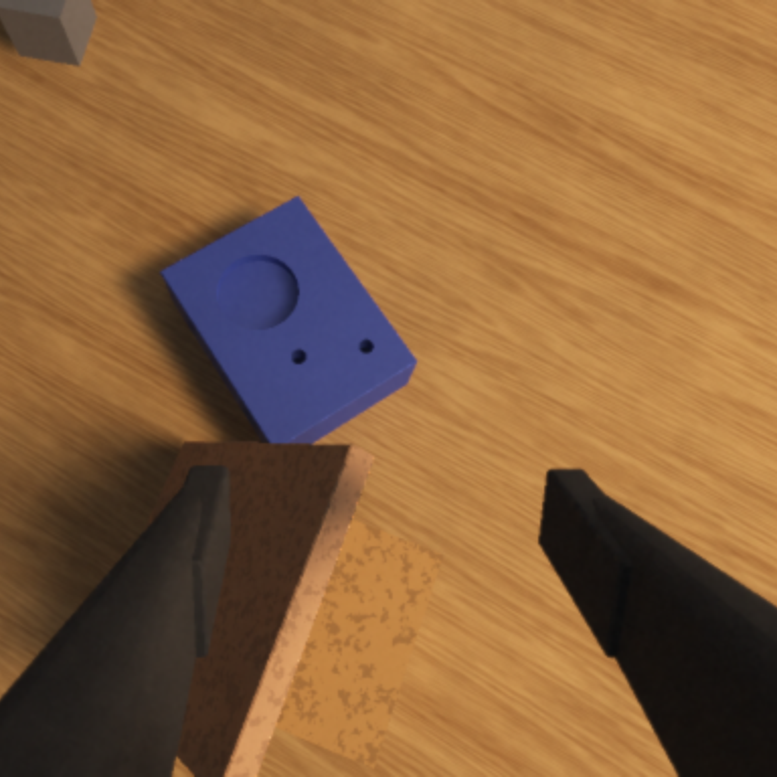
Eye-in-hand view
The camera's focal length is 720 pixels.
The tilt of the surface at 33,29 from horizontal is 90 degrees.
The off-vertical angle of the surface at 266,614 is 33 degrees.
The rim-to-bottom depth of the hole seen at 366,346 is 1.0 cm.
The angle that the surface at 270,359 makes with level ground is 0 degrees.
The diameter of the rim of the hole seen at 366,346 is 0.6 cm.
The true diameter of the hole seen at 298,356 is 0.6 cm.
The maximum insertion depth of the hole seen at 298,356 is 1.0 cm.
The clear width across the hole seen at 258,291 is 3.4 cm.
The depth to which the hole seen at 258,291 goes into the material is 0.6 cm.
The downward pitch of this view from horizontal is 72 degrees.
